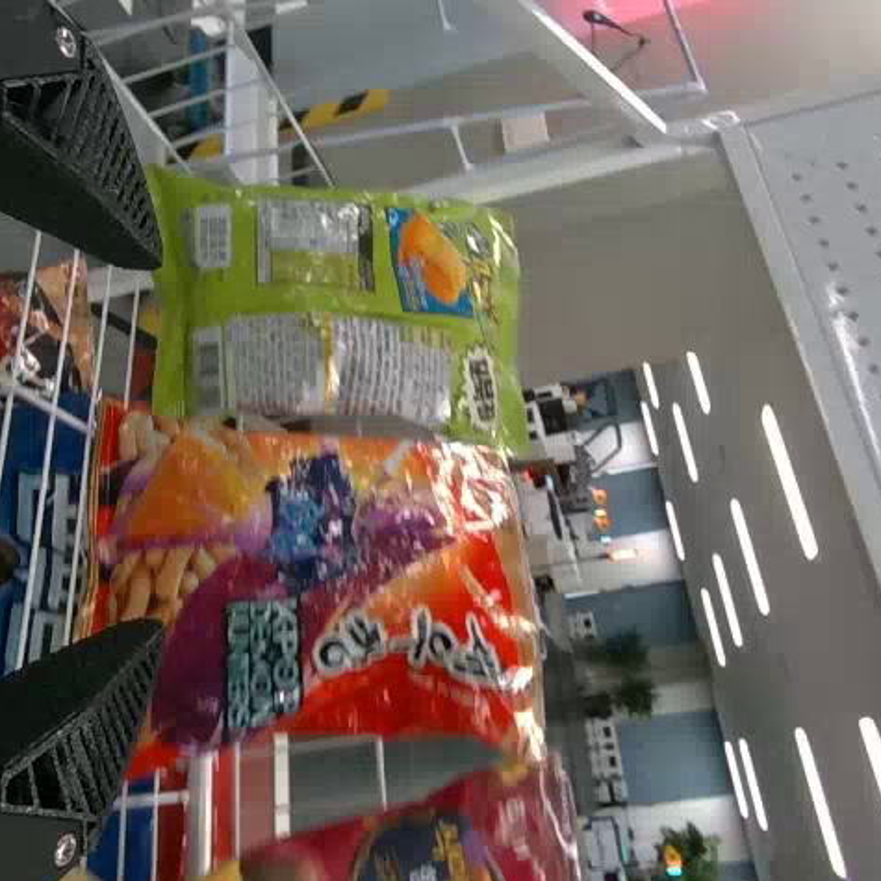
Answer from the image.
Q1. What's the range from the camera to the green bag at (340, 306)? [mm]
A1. That's 398 millimetres.

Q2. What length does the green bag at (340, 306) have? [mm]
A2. It's about 215 millimetres long.

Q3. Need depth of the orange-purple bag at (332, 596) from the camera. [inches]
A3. Depth: 12.7 inches.

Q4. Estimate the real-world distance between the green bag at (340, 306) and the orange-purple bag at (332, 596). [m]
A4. I'd say 0.160 metres.

